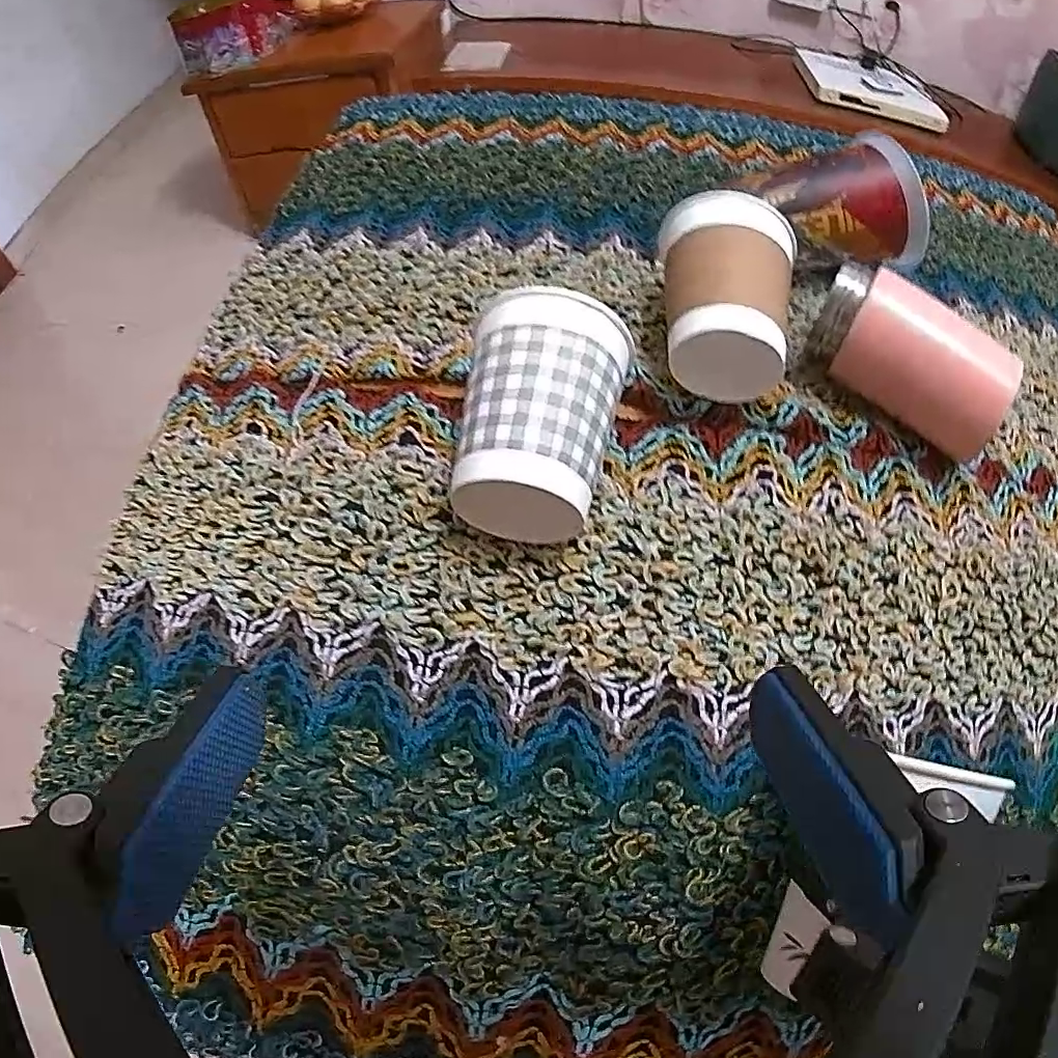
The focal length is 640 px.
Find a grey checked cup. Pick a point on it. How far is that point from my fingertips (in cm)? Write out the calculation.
Where the fingertips would meet: at (501, 664), depth ≈ 13.1 cm
Grey checked cup: at (540, 412), depth ≈ 22.7 cm
Forward = object depth − fingertip depth = 22.7 − 13.1 = 9.6 cm
Right of the fingertips ≈ 1.4 cm
Down from the fingertips ≈ -6.5 cm
Distance = √(forward² + right² + down²) = √(9.6² + 1.4² + (-6.5)²) = 11.7 cm
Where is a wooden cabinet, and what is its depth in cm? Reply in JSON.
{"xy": [313, 83], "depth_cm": 102.6}
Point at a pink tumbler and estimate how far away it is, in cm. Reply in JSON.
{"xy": [920, 358], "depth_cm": 24.0}
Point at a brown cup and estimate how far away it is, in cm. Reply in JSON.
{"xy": [726, 290], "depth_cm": 24.9}
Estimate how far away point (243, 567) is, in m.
0.271
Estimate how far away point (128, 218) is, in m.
1.579
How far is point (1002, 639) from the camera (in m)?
0.222
